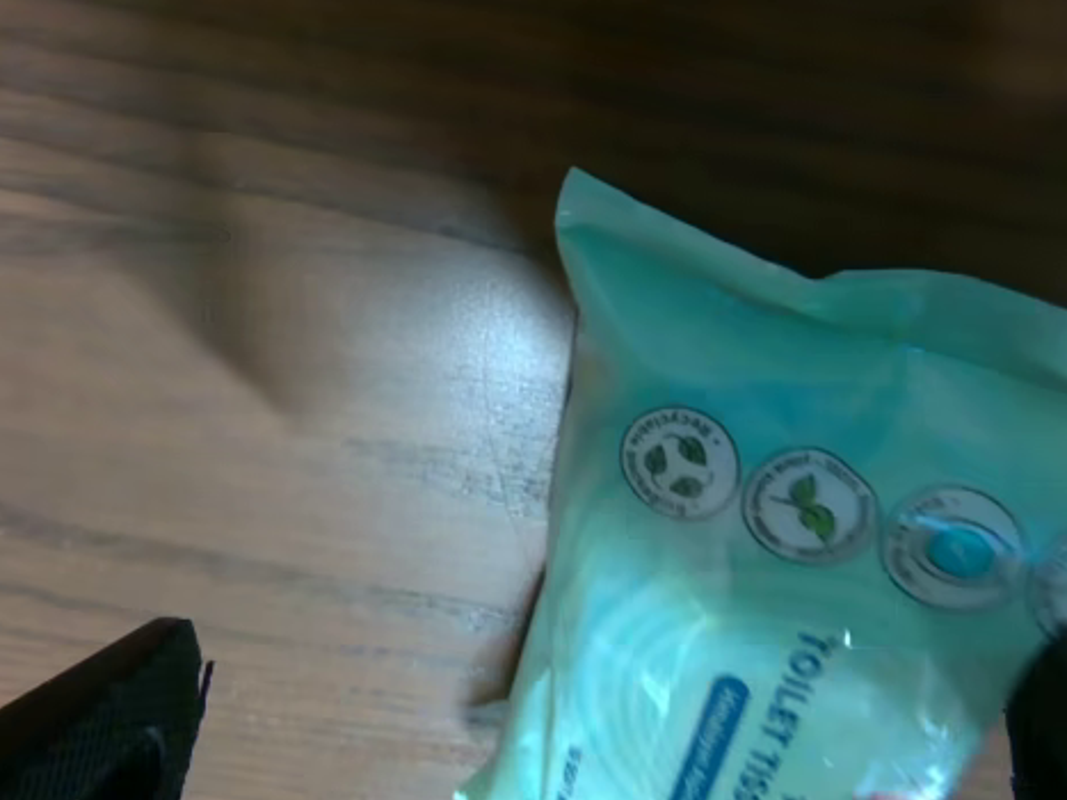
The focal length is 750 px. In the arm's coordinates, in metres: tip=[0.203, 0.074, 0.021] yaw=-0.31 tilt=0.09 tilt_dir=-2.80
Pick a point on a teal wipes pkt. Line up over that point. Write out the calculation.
Teal wipes pkt: at (885, 456)
Spot straight below the gripper: (502, 497)
Gap right in the picture ≈ 0.044 m
Gap up in the picture ≈ 0.031 m
Picture right, in the arm's axes = (cos(yaw), sin(yaw)) = (cos(-0.31), sin(-0.31)) = (0.952, -0.305)
Picture up, in the arm's axes = (-sin(yaw), cos(yaw)) = (0.305, 0.952)
Move = gap right * picture right + gap up * picture up = 0.044 * (0.952, -0.305) + 0.031 * (0.305, 0.952) = (0.051, 0.016) m
New position = tip + move = (0.203, 0.074) + (0.051, 0.016) = (0.254, 0.090) m
Length of the move = sqrt(0.051^2 + 0.016^2) = 0.053 m
Already lined up (within 0.02 m)? 0.053 >= 0.02, so no
